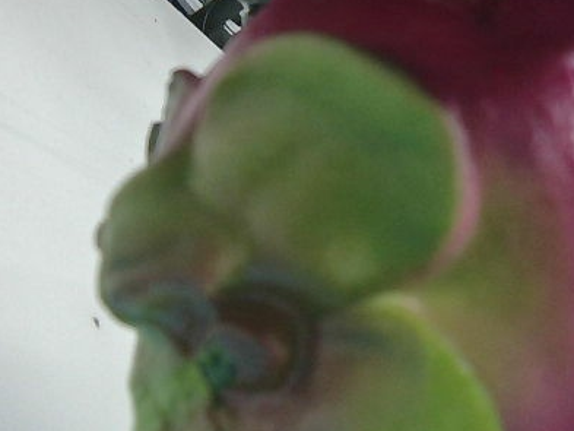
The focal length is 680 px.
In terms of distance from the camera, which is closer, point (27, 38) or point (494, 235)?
point (494, 235)

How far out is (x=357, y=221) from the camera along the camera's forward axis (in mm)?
70

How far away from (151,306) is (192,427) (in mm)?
15

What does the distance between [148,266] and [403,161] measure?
3.3 cm

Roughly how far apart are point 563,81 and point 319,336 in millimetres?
38

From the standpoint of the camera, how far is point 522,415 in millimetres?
67

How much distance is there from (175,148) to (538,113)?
4.2cm

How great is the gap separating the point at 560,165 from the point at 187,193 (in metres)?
0.041

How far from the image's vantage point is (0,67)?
407mm

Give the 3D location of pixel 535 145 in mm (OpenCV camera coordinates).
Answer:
(25, -7, 66)

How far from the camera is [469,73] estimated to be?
66 mm

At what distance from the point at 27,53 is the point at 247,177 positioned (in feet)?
1.350

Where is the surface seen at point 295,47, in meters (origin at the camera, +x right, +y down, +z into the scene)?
(0.001, -0.017, 0.069)

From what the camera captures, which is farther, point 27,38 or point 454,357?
point 27,38

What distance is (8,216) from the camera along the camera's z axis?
1.119ft

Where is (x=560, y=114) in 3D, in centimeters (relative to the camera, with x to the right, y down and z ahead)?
(2.8, -1.0, 6.7)

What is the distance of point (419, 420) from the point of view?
0.222ft

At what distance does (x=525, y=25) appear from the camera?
7.1cm

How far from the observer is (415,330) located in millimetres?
67

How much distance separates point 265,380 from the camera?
0.246 feet

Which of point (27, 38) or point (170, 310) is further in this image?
point (27, 38)
